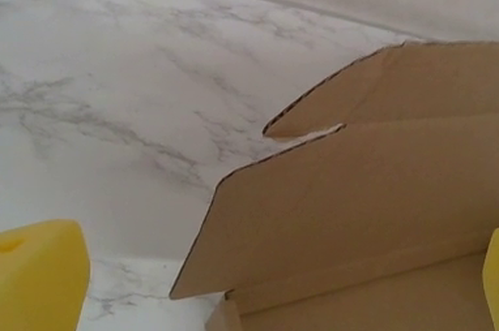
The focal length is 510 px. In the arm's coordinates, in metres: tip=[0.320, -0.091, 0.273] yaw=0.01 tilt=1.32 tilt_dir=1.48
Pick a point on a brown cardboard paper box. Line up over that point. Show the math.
Brown cardboard paper box: pixel (344, 243)
Spot straight below the gripper: below the image
Offset right in the image ≈ 0.106 m
Offset up in the image ≈ 0.112 m
Image right, in the arm's axes = (cos(yaw), sin(yaw)) = (cos(0.01), sin(0.01)) = (1.000, 0.010)
Image up, in the arm's axes = (-sin(yaw), cos(yaw)) = (-0.010, 1.000)
Move = offset right · image right + offset up · image up = 0.106 · (1.000, 0.010) + 0.112 · (-0.010, 1.000) = (0.105, 0.113) m
New position = tip + move = (0.320, -0.091) + (0.105, 0.113) = (0.425, 0.022) m
Length of the move = √(0.105² + 0.113²) = 0.154 m
Already lined up (within 0.02 m)? 0.154 ≥ 0.02, so no
